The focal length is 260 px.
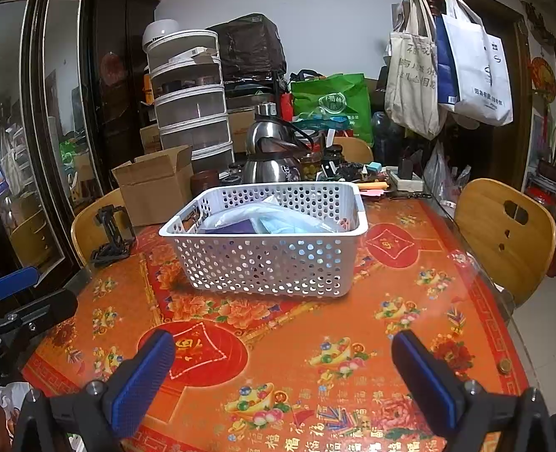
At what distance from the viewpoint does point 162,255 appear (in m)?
0.554

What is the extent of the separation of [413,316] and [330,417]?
19.4 cm

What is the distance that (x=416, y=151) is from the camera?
1012 millimetres

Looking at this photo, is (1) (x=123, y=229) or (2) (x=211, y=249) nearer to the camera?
(2) (x=211, y=249)

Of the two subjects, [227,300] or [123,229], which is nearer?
[227,300]

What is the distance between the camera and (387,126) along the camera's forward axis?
1145 millimetres

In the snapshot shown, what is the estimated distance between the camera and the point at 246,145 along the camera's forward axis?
0.643 meters

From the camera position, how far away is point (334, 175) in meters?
0.751

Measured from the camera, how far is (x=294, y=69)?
1.335 metres

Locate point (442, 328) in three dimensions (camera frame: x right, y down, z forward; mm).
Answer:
(235, 139, 289)

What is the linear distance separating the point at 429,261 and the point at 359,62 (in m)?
1.361

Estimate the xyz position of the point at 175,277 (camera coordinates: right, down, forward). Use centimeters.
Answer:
(-20.5, 9.7, 47.5)

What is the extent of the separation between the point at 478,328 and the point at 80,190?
2265 millimetres

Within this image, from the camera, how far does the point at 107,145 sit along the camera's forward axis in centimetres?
99.3

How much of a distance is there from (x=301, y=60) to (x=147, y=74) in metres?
0.885

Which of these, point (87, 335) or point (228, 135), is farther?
point (228, 135)

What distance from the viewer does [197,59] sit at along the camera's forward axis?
2.064 ft

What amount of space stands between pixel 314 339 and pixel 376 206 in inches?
18.05

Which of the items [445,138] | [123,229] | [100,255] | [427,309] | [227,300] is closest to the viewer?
[427,309]

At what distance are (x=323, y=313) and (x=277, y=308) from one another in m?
0.070

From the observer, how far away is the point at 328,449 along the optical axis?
0.180 m

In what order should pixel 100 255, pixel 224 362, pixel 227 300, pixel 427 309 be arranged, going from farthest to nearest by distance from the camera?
1. pixel 100 255
2. pixel 227 300
3. pixel 427 309
4. pixel 224 362

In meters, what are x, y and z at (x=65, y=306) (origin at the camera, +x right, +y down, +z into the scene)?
(-0.132, 0.044, 0.112)
